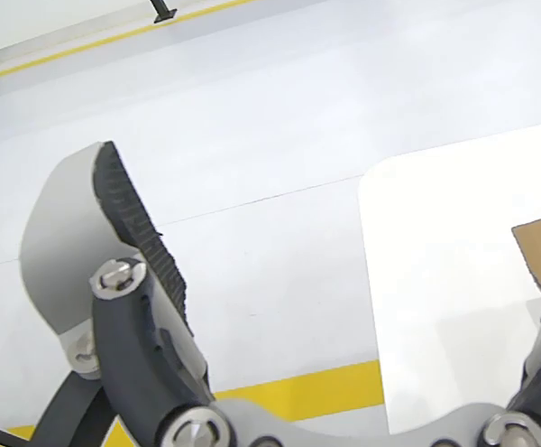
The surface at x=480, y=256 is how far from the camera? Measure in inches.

14.6 inches

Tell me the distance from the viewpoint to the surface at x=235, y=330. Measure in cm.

131.2 centimetres

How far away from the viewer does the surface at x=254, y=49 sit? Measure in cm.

224.7 centimetres

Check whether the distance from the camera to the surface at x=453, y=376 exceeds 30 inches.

nope

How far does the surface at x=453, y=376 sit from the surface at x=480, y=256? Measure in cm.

10.9 centimetres

